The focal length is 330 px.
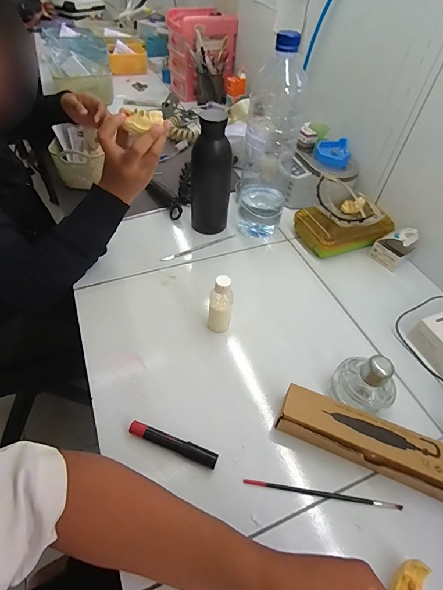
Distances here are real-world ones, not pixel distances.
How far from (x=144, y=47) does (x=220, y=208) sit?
3.634 ft

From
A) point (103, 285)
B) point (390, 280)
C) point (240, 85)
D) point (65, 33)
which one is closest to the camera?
point (103, 285)

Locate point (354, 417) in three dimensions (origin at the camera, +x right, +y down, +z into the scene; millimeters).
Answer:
(155, 143, 383)

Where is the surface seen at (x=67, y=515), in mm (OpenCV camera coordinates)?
(-136, 195, 291)

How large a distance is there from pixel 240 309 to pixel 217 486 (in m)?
0.270

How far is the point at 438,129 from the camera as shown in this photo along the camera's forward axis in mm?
529

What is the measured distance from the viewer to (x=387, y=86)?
57.1 cm

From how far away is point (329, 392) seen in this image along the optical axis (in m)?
0.442

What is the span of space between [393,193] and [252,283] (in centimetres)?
32.8

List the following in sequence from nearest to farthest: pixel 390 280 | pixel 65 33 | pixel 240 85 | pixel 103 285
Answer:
pixel 103 285 < pixel 390 280 < pixel 240 85 < pixel 65 33

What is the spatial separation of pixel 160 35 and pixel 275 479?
1506 millimetres

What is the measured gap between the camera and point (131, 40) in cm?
122.8

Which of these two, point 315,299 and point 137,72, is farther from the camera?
point 137,72

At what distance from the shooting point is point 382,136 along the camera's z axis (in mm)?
609

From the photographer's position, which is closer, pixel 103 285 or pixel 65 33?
pixel 103 285

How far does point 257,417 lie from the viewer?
1.365 feet

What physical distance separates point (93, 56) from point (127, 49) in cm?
15.6

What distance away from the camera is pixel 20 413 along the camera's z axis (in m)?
1.045

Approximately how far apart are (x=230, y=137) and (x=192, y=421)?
0.632 m

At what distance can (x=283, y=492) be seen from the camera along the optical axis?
1.193ft

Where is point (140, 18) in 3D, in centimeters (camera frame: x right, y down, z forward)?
(-35.2, -120.2, 143.3)

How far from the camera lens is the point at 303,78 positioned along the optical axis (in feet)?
2.433

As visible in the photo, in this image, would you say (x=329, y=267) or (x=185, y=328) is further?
(x=329, y=267)
